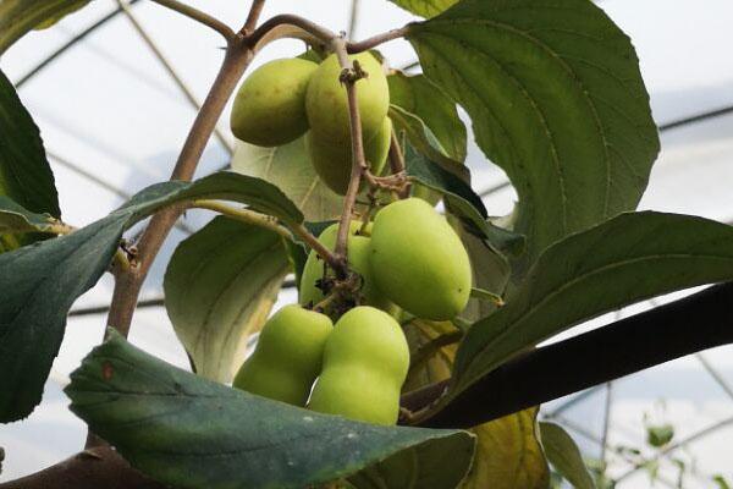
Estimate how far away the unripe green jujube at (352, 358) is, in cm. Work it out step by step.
Edge pixels: (376, 308), (350, 420)
Actual size ~ 3.8 cm
Apparent size = sqrt((376 - 350)**2 + (420 - 308)**2) = 115 px
Focal length ~ 2110 px
Distance from the camera = focal length * actual size / apparent size = 2110 * 3.8 / 115 = 69.7 cm
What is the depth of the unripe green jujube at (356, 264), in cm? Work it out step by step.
Edge pixels: (299, 302), (391, 302)
Actual size ~ 3.4 cm
Apparent size = 391 - 299 = 92 px
Distance from the camera = focal length * actual size / apparent size = 2110 * 3.4 / 92 = 78.0 cm
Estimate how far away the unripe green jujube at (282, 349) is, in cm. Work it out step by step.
Edge pixels: (301, 306), (267, 398)
Actual size ~ 3.4 cm
Apparent size = sqrt((301 - 267)**2 + (398 - 306)**2) = 98 px
Distance from the camera = focal length * actual size / apparent size = 2110 * 3.4 / 98 = 73.2 cm
